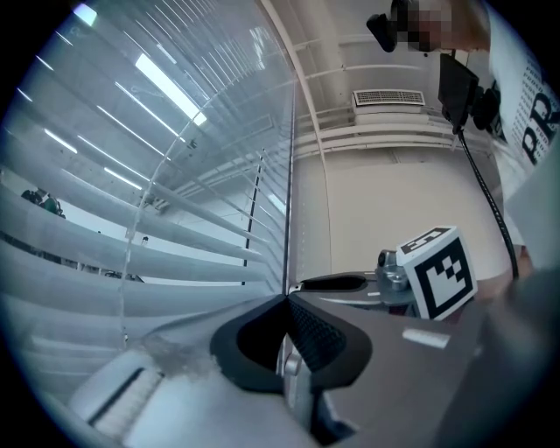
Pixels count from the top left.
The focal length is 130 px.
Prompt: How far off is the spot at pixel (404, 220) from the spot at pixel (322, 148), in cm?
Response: About 146.9 cm.

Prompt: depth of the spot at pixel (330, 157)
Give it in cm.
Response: About 202.3 cm.

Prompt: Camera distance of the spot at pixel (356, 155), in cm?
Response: About 187.3 cm.

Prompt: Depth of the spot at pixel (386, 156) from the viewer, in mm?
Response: About 1689 mm.

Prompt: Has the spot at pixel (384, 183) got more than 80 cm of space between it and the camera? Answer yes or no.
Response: Yes.

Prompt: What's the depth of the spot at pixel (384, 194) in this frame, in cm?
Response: About 153.2 cm.

